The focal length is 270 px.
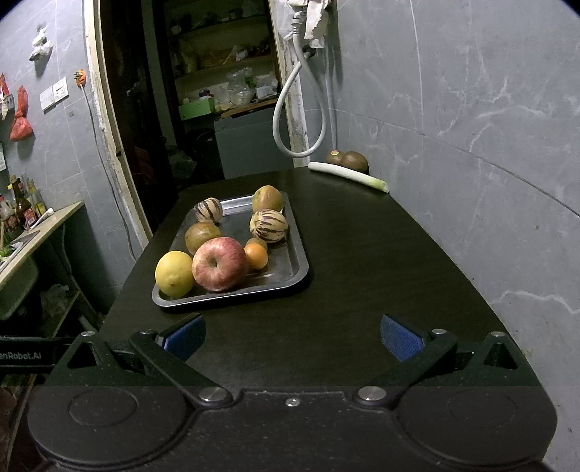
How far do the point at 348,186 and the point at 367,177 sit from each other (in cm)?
4.8

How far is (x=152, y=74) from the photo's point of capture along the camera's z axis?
1579 mm

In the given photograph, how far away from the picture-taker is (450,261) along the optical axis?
32.6cm

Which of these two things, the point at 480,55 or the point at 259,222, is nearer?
the point at 480,55

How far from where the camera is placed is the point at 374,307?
0.28 m

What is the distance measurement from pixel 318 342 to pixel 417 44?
409 mm

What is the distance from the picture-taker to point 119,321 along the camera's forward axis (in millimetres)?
306

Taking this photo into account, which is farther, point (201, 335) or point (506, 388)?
point (201, 335)

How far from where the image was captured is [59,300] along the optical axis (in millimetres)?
904

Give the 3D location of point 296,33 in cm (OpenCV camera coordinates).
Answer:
(1.2, -61.4, 60.6)

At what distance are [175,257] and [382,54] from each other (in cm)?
48.3

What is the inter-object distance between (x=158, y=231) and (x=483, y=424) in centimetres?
58.4

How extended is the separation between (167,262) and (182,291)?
40mm

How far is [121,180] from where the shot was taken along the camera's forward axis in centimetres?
94.2

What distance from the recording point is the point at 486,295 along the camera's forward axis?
0.859 feet

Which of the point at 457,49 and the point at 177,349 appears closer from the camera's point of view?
the point at 177,349

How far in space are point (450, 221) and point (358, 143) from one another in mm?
408

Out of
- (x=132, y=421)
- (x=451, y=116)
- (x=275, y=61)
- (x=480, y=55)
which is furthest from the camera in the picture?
(x=275, y=61)

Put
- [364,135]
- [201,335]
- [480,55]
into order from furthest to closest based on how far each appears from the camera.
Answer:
[364,135]
[480,55]
[201,335]

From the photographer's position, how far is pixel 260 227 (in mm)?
385

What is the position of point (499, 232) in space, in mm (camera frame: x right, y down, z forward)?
(221, -17, 230)

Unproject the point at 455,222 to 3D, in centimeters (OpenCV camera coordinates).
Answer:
(21.5, -3.4, 31.5)

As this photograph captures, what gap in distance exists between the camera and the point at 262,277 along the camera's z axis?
0.35 metres
